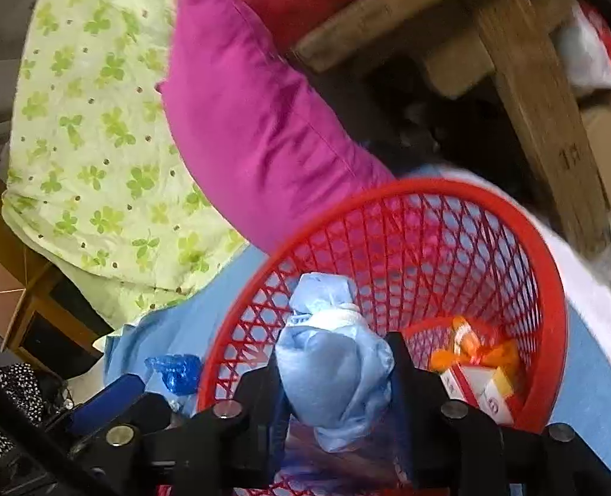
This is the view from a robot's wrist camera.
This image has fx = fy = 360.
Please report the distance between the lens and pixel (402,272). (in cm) Around 29.4 cm
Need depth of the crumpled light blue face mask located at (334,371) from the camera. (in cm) Around 9.5 cm
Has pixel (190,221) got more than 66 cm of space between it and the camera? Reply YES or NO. YES
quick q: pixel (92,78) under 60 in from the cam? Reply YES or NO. YES
